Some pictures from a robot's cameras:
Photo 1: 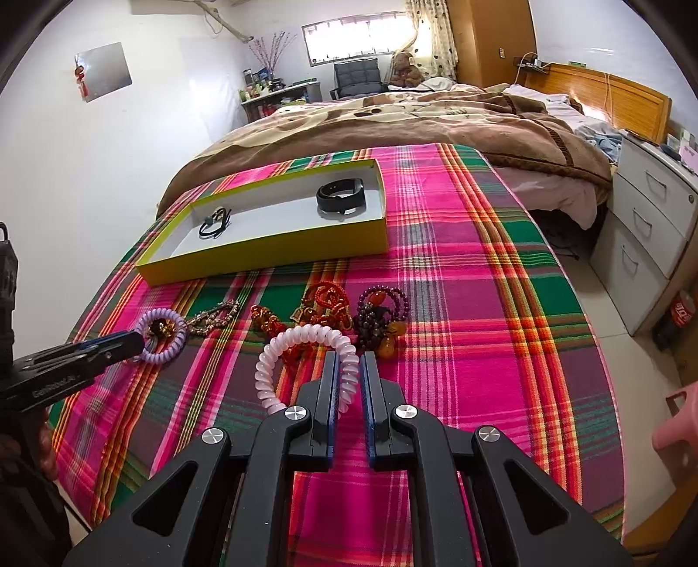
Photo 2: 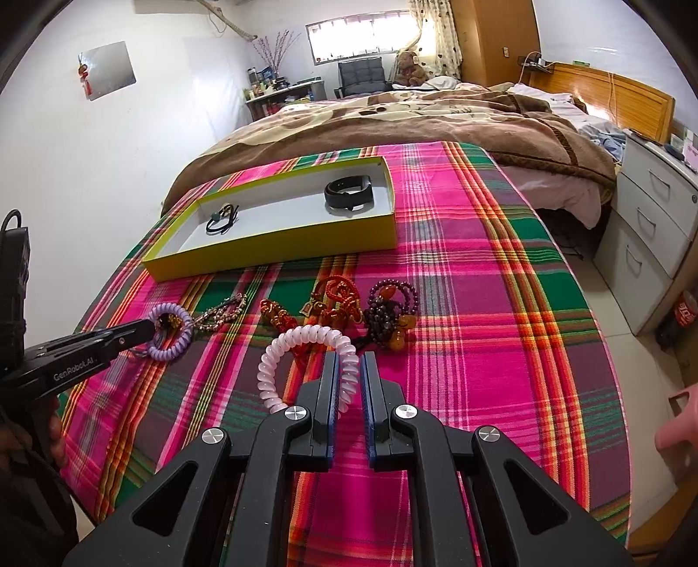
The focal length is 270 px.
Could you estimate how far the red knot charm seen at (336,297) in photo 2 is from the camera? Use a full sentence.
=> The red knot charm seen at (336,297) in photo 2 is at a depth of 16.3 centimeters.
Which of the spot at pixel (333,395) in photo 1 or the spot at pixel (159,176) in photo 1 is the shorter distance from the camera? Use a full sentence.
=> Out of the spot at pixel (333,395) in photo 1 and the spot at pixel (159,176) in photo 1, closest to the camera is the spot at pixel (333,395) in photo 1.
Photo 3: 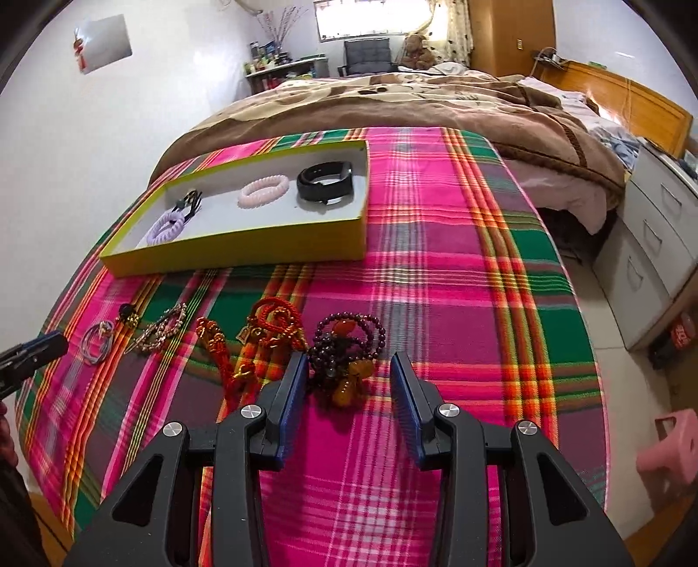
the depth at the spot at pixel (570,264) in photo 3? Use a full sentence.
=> The depth of the spot at pixel (570,264) in photo 3 is 75.4 centimeters.
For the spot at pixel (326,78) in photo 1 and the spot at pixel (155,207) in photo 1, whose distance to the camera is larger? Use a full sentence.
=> Of the two, the spot at pixel (326,78) in photo 1 and the spot at pixel (155,207) in photo 1, the farther is the spot at pixel (326,78) in photo 1.
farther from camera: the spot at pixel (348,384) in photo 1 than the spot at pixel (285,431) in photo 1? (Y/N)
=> Y
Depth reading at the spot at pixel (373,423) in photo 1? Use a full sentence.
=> The range from the camera to the spot at pixel (373,423) in photo 1 is 7.1 centimeters.
